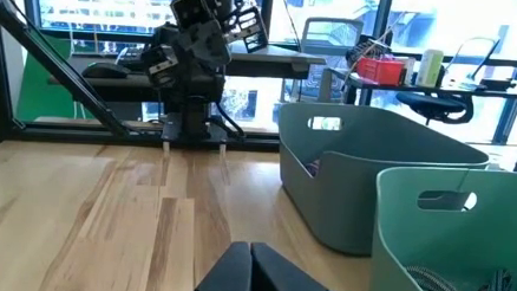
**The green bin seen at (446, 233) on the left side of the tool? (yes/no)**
No

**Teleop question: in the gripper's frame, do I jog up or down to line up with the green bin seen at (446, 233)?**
Down

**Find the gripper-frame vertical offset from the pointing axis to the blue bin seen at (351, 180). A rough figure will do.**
Down 7 cm

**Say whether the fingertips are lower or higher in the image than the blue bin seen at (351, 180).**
Lower

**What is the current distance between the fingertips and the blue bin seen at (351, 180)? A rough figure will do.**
30 cm

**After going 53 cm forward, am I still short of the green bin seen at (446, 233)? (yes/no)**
No

